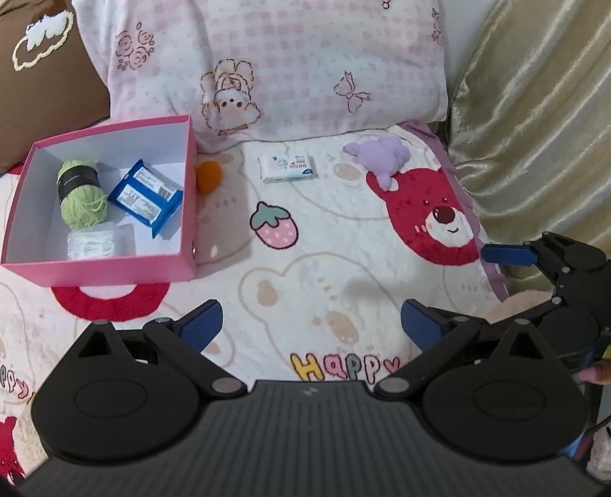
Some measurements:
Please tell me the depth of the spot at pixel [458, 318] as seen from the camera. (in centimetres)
9.4 cm
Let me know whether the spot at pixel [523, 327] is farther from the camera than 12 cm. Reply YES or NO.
NO
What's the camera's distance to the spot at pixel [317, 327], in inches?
14.5 in
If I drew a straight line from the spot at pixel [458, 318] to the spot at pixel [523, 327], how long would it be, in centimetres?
2.7 cm
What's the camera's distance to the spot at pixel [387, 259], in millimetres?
427 mm
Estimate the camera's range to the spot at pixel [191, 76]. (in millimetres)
355 mm
